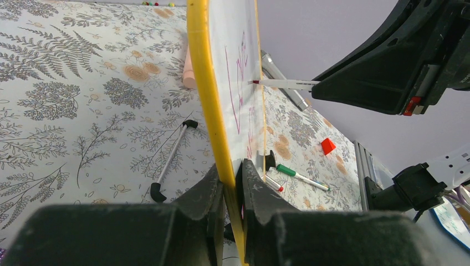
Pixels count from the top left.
Measured along the approach axis, the fingertips are short of the marker at (282,169) by 0.157 m.
The arm's lateral step to align the jaws with the marker at (282,169) is 0.089 m right.
From the end effector fingertips to the board at (222,20) it is 0.083 m.
